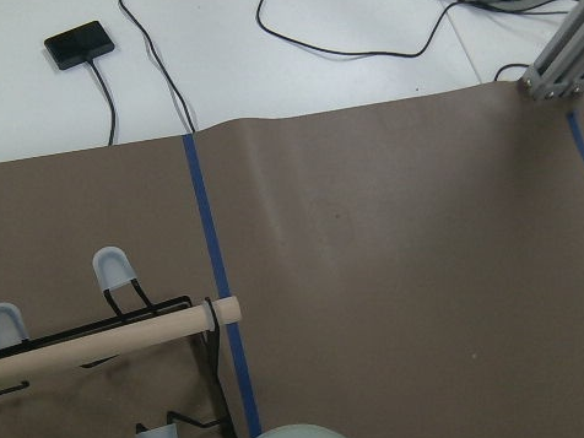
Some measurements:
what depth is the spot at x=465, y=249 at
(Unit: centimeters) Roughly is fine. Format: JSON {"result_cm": 54}
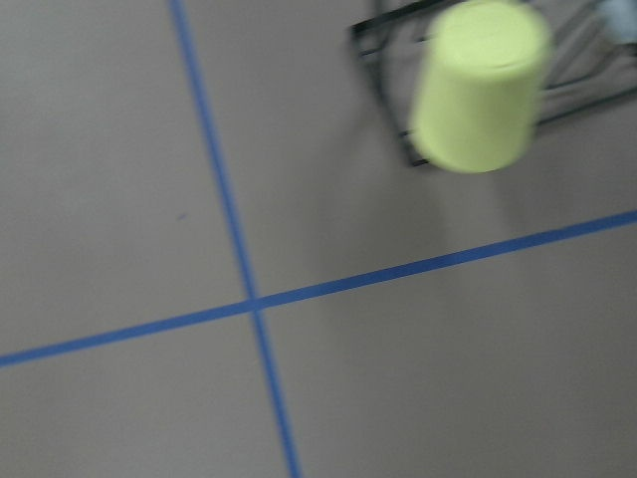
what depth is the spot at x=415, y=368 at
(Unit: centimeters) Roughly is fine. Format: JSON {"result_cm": 39}
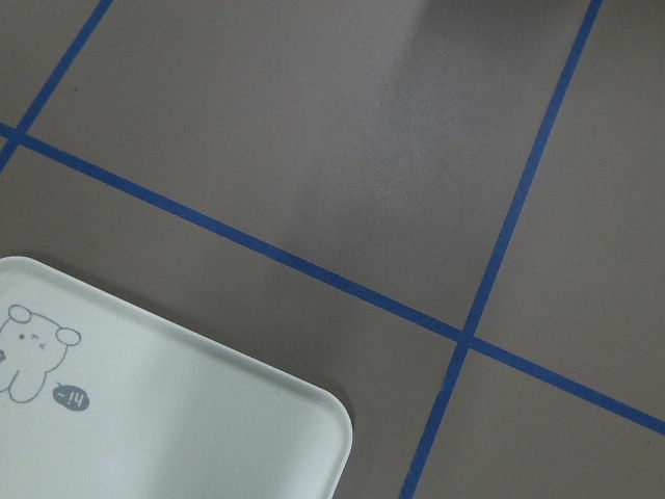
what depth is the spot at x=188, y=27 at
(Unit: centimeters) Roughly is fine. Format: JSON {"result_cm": 42}
